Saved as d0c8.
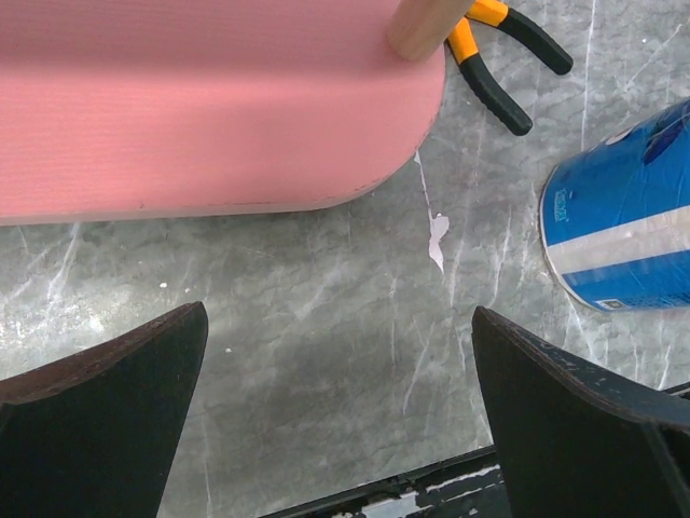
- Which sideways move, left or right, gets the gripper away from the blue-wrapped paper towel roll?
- Left.
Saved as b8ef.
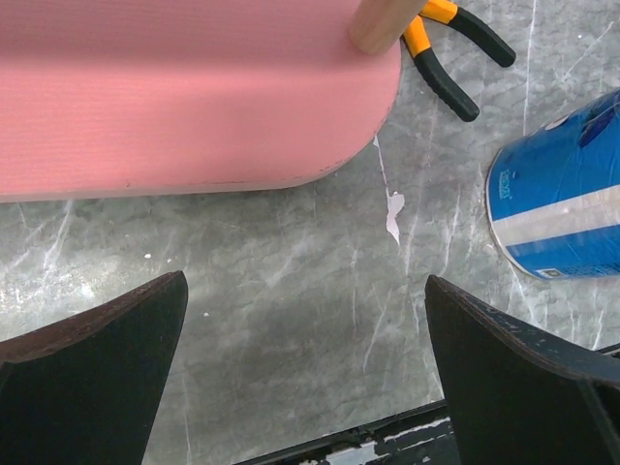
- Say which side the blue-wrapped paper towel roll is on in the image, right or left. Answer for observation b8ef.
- Right.
